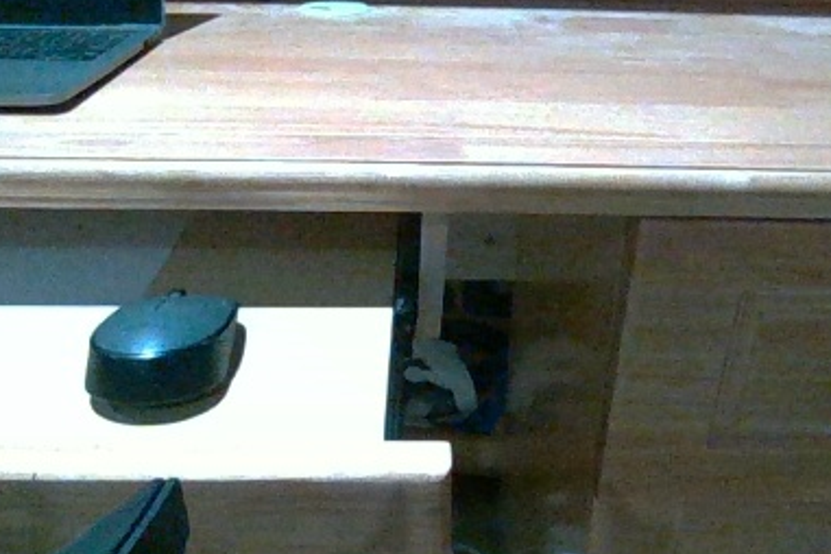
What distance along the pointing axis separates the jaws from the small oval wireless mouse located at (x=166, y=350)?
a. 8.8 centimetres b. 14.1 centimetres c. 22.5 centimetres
c

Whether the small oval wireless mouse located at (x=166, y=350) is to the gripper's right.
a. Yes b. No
b

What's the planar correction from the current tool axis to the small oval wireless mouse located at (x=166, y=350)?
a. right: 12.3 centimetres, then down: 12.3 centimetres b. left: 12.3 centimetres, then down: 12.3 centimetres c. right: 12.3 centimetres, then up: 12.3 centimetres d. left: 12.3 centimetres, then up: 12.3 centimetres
b

